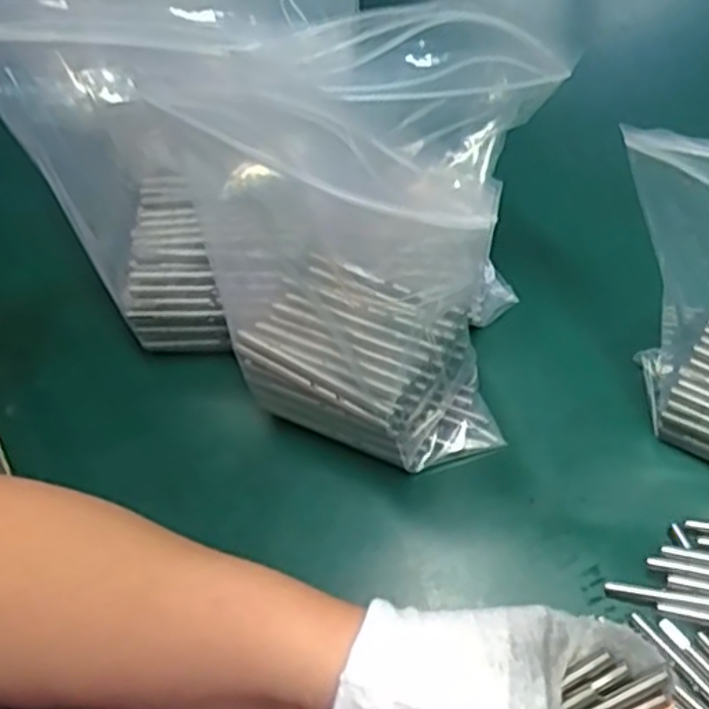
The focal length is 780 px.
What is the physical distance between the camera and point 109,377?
1.474 feet

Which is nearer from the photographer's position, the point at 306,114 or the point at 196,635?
the point at 196,635

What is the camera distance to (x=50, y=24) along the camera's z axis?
365 mm

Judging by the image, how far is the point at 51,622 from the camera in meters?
0.30

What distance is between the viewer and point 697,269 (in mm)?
350

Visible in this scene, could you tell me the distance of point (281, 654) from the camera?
26.1 centimetres

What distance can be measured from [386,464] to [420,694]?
5.73 inches

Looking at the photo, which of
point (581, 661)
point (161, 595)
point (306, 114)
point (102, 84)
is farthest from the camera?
point (102, 84)

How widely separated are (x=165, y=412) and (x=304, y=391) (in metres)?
0.11

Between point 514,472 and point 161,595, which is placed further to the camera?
point 514,472

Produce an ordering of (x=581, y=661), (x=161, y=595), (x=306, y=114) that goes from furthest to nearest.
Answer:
(x=306, y=114), (x=161, y=595), (x=581, y=661)

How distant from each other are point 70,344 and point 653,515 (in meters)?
0.32

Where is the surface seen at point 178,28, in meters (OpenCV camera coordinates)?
(-0.067, -0.133, 0.359)

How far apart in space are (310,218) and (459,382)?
104 millimetres

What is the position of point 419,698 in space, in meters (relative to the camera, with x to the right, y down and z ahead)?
(0.021, 0.110, 0.240)

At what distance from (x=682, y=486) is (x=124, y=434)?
0.28m

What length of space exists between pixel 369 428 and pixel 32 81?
200 mm

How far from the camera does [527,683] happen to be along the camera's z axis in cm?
24.0

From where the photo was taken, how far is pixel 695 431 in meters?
0.33

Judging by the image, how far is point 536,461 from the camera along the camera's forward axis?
364 millimetres

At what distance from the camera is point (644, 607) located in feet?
0.99

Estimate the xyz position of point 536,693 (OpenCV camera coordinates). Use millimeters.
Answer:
(59, 111, 239)
